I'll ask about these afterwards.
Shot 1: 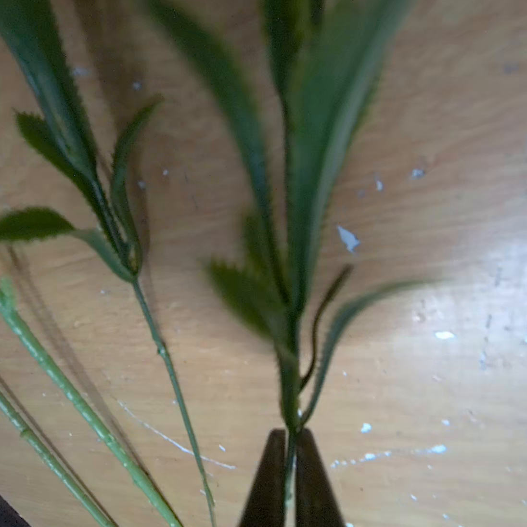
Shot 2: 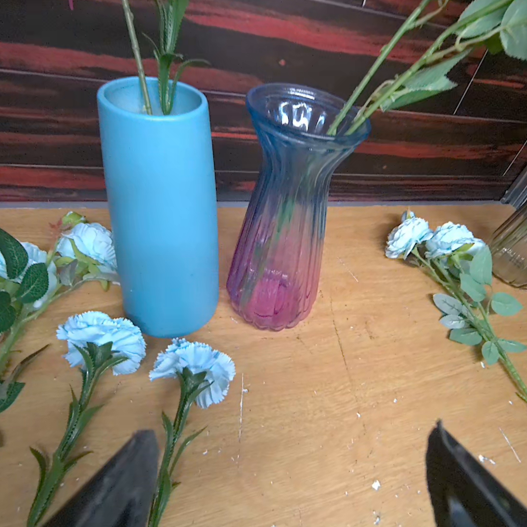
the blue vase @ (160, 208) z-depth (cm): 24
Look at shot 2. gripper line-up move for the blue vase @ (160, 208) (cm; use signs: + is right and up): [-9, 1]
